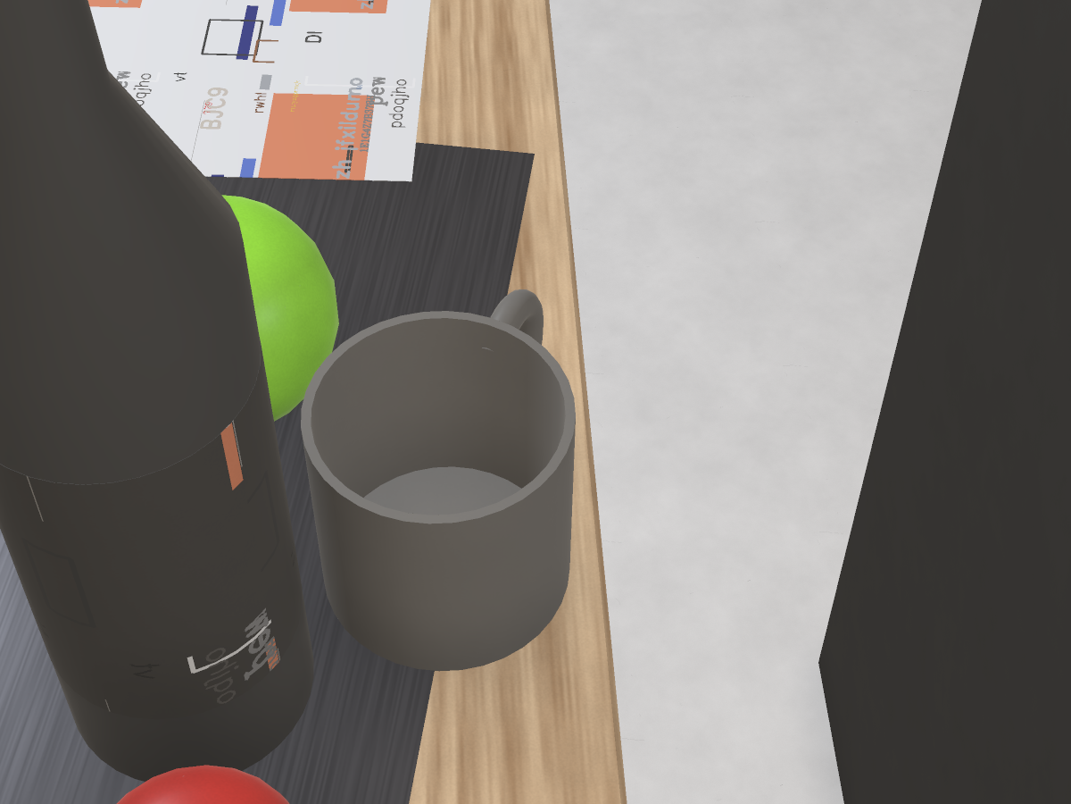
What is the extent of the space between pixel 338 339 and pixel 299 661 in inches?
6.05

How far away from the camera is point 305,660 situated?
1.771 feet

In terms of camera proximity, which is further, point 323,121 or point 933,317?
point 933,317

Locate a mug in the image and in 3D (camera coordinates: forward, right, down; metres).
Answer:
(444, 453), at (0.600, -0.031, 0.017)

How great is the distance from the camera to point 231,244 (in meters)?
0.411

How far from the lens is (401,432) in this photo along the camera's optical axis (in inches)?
23.06

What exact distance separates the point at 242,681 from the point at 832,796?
1027mm

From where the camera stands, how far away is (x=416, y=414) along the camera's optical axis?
582 mm

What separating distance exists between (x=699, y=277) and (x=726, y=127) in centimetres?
23.4

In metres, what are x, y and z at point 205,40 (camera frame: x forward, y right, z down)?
(0.756, -0.141, -0.154)

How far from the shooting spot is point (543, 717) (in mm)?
549

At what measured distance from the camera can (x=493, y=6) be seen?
0.773 metres

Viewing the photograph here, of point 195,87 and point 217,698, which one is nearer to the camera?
point 217,698

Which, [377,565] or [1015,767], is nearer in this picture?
[377,565]

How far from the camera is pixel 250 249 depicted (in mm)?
573

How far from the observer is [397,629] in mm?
544

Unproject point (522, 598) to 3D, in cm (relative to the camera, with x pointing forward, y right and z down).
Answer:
(54.3, -0.4, 6.0)

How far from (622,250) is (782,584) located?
0.434 metres
